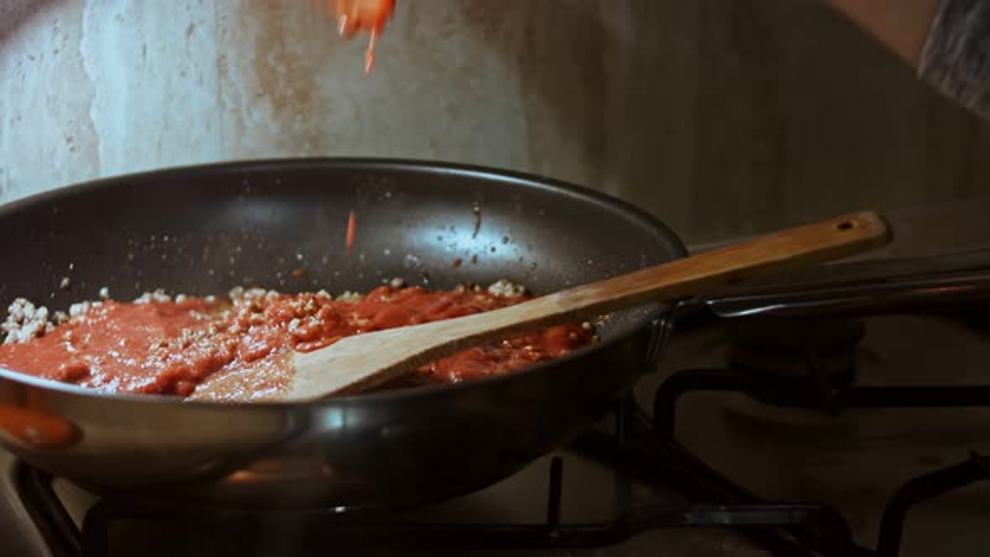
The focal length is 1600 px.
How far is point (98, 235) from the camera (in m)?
0.830
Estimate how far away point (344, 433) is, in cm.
56.9
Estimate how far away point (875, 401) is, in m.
0.794
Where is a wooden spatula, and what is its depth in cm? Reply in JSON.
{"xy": [576, 304], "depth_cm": 66.8}
